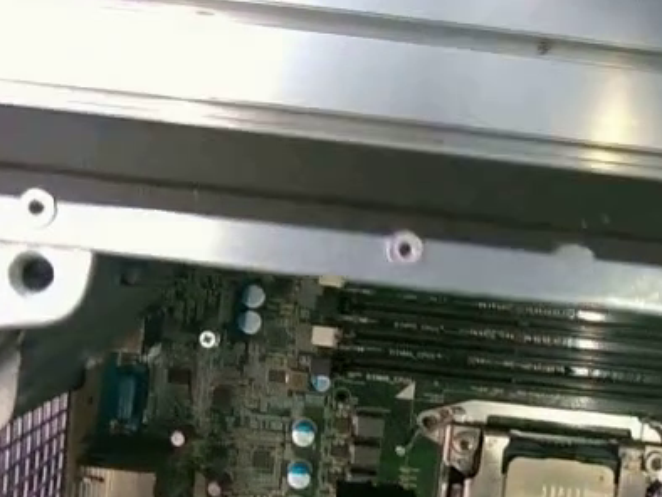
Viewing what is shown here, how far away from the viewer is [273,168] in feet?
0.291

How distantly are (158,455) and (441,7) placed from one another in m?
0.202

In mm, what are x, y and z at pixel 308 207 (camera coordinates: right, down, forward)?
(-3, -6, 90)

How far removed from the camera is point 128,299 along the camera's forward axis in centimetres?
16.7

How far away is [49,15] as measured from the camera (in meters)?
0.257

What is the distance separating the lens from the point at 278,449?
0.792ft

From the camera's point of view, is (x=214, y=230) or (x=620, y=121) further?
(x=620, y=121)

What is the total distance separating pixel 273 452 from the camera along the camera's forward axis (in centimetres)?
24.2

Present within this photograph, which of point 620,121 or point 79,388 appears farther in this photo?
point 620,121

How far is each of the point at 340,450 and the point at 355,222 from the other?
0.555 ft

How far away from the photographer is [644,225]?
3.53 inches

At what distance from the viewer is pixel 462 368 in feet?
0.784

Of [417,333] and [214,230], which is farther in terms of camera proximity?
[417,333]

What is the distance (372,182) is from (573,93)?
0.211 metres

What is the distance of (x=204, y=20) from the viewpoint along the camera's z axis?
10.49 inches

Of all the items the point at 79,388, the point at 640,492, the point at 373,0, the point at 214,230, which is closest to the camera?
the point at 214,230

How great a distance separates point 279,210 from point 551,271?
0.038 m

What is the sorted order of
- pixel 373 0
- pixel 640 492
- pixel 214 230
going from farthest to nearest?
pixel 373 0 > pixel 640 492 > pixel 214 230

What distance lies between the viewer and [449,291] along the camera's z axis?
0.299 feet

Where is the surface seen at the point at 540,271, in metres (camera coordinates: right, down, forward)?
(0.029, 0.003, 0.091)

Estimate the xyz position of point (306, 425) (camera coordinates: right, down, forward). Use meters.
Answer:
(-0.009, 0.063, 0.236)

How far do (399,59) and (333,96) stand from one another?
0.100 feet
